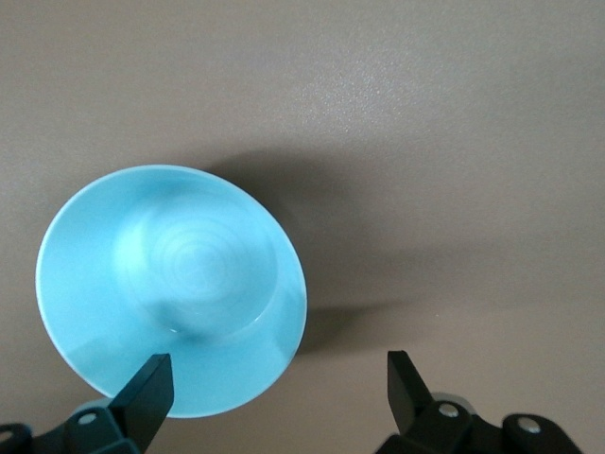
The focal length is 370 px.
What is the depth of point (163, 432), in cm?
22.9
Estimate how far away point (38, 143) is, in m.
0.190
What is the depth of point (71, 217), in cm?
15.9
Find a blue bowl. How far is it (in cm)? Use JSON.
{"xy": [170, 288], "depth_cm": 20.0}
